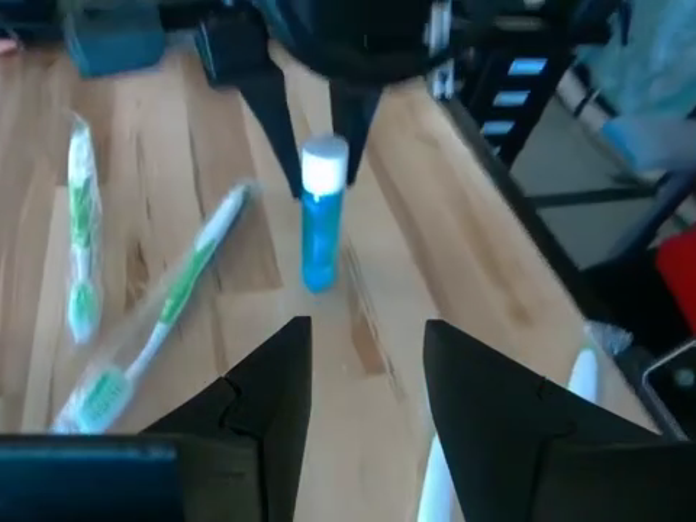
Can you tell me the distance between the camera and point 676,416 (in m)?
0.248

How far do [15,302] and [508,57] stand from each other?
1.778 ft

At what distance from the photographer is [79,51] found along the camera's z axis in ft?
0.509

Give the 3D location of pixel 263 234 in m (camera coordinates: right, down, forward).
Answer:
(-0.055, -0.017, 0.301)

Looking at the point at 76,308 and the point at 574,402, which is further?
the point at 76,308

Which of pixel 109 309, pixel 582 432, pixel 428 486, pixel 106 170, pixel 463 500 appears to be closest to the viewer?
pixel 582 432

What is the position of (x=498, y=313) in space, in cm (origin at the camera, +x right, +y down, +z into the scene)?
(9.1, 3.2, 29.1)

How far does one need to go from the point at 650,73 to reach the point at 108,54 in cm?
220.2

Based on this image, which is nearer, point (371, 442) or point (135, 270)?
point (371, 442)

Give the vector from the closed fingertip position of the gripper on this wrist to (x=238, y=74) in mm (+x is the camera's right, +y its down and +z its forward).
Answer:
(-48, -93, 73)

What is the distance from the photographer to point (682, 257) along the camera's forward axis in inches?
22.39

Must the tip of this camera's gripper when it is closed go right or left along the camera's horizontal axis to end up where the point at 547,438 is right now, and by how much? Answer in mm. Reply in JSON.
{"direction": "right", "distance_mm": 20}

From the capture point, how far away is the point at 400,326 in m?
0.273

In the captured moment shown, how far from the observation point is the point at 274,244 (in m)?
0.297

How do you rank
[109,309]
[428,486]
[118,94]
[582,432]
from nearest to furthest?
[582,432]
[428,486]
[109,309]
[118,94]

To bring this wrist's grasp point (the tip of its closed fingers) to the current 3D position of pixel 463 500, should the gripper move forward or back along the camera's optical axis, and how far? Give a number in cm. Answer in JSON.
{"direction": "back", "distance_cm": 2.4}

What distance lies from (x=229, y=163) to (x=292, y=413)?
0.291 meters

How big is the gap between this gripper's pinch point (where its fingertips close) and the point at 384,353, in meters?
0.153

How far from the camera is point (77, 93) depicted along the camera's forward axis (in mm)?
363

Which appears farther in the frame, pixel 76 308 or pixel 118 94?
pixel 118 94

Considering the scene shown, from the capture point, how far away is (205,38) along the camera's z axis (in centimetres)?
17.4

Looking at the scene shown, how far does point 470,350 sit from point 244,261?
21.5 centimetres

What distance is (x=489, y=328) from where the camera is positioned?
0.928ft

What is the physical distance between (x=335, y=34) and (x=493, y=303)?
19.0cm

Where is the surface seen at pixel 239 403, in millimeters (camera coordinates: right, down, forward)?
(-15, 20, 65)

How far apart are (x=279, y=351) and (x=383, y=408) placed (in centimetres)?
16.8

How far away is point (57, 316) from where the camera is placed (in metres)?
0.238
